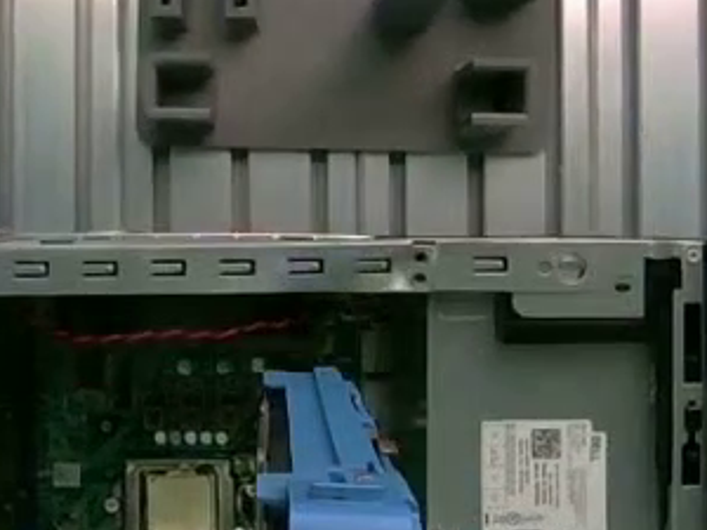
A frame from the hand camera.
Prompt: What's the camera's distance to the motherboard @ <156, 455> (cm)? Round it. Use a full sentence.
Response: In this image, the depth of the motherboard @ <156, 455> is roughly 45 cm.

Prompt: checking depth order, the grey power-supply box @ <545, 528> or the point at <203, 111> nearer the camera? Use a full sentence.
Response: When the grey power-supply box @ <545, 528> and the point at <203, 111> are compared by distance to the camera, the closer is the grey power-supply box @ <545, 528>.

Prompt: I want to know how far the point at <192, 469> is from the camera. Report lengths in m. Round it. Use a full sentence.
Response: Measured from the camera, the point at <192, 469> is 0.45 m away.

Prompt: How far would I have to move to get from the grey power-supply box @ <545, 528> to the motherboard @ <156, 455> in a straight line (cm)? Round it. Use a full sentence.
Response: From the grey power-supply box @ <545, 528> to the motherboard @ <156, 455> it is 20 cm.

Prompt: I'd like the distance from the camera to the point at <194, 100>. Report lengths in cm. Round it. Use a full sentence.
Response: The camera sees the point at <194, 100> at a depth of 44 cm.

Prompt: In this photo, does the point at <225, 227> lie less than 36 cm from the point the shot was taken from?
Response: no

